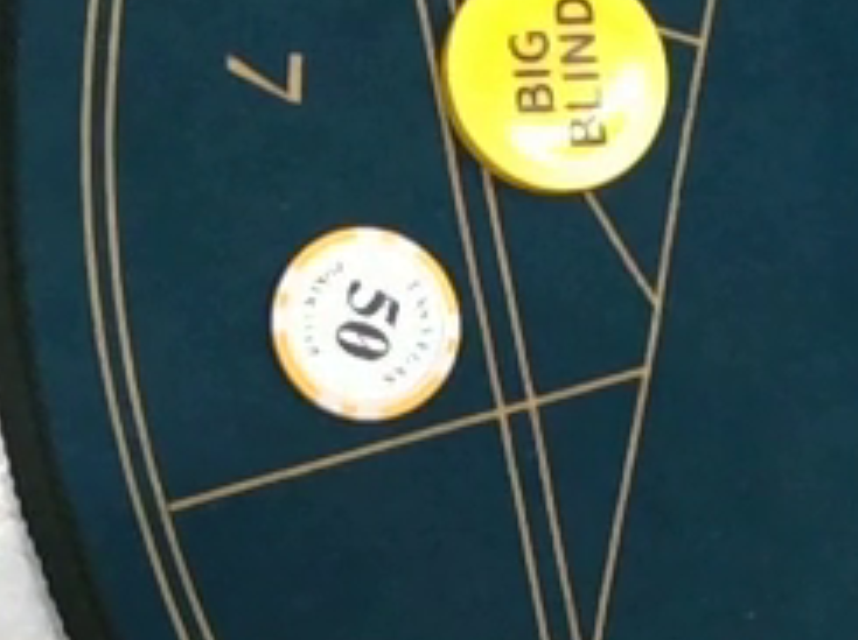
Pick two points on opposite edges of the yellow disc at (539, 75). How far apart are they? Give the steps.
True size ≈ 5.0 cm
Edge pixels: (443, 75), (667, 75)
Apparent size = 667 - 443 = 224 px
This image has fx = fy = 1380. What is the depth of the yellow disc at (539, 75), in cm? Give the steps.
Depth = focal length · true size / apparent size = 1380 · 5.0 / 224 = 30.8 cm
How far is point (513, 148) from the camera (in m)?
0.291
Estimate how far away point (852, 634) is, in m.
0.316
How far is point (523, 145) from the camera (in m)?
0.291
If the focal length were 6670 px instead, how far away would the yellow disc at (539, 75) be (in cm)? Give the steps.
Depth = focal length · true size / apparent size = 6670 · 5.0 / 224 = 148.9 cm
